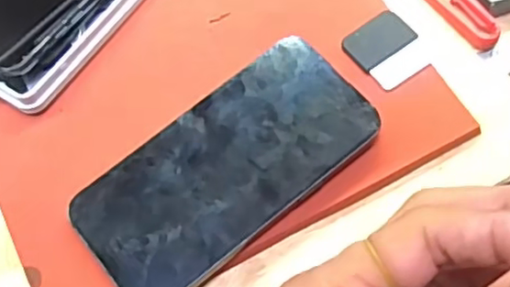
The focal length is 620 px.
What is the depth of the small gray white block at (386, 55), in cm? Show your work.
Edge pixels: (366, 22), (407, 80)
Real size ~ 4.1 cm
Size in the image = sqrt((407 - 366)**2 + (80 - 22)**2) = 71 px
Depth = focal length * real size / size in the image = 620 * 4.1 / 71 = 35.8 cm
